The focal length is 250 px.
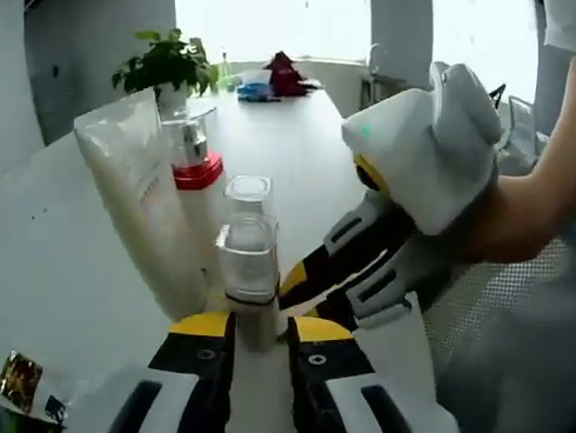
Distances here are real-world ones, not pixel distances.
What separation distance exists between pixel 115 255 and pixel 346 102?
2267 mm

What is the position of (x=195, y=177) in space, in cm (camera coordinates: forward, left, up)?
(14.5, 5.7, 2.4)

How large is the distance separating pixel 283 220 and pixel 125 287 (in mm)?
205

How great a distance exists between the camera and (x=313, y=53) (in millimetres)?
1888

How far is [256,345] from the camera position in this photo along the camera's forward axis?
18.2 cm

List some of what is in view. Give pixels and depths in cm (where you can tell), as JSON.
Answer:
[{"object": "foil sachet", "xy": [21, 386]}, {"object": "tube", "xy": [146, 204], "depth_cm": 9.9}, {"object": "mesh chair", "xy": [515, 322]}, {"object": "white table", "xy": [21, 264]}, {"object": "potted plant", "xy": [165, 62], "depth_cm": 64.0}]

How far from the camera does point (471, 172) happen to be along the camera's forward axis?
83mm

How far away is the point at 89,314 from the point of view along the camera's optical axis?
6.97 inches

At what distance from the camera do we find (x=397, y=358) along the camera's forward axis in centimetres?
17.1

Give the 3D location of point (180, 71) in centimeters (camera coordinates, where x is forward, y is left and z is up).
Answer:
(66.9, 34.9, 48.4)

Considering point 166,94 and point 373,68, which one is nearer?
point 166,94

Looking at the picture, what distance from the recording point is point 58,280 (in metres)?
0.198

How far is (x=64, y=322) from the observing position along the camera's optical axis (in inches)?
6.27

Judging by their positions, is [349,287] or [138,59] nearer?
[349,287]

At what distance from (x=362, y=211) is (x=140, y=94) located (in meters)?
0.159

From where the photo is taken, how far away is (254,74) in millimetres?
905

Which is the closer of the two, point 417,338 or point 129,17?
point 417,338

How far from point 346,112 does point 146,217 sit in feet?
7.675
